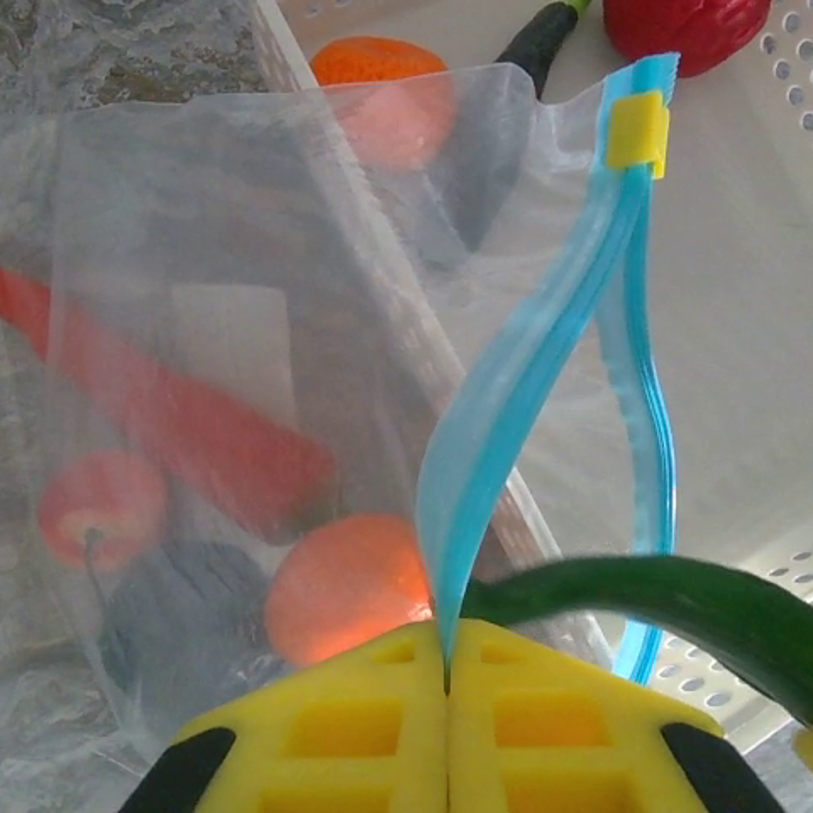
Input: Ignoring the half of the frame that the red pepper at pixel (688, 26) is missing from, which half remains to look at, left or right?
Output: Right
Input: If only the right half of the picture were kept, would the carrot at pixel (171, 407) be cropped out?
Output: Yes
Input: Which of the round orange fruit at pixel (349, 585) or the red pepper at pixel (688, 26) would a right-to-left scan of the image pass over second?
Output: The round orange fruit
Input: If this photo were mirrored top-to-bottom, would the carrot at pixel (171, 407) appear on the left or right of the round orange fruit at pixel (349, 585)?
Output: Left
